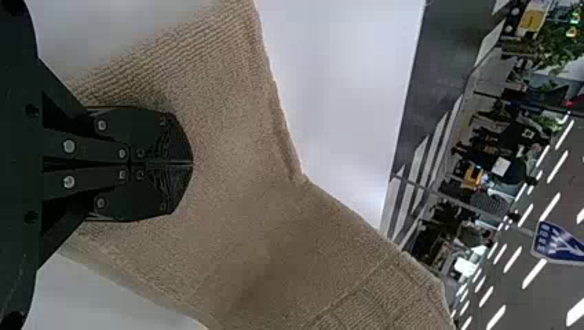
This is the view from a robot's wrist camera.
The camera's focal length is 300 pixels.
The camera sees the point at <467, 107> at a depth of 6443 millimeters.
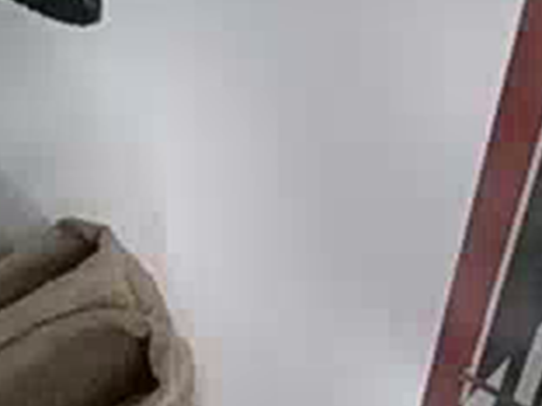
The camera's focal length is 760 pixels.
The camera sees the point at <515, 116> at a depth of 2964 millimeters.
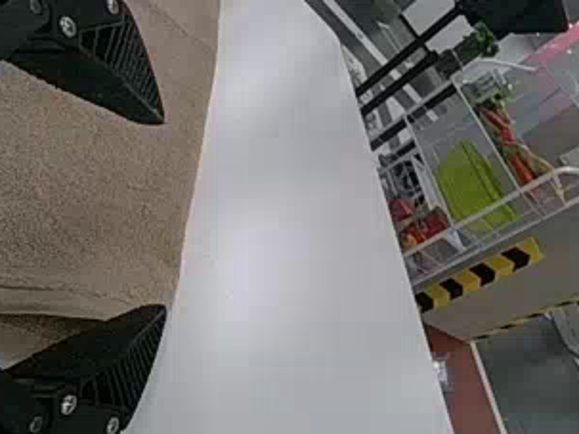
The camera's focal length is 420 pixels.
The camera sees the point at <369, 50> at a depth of 5913 millimeters.
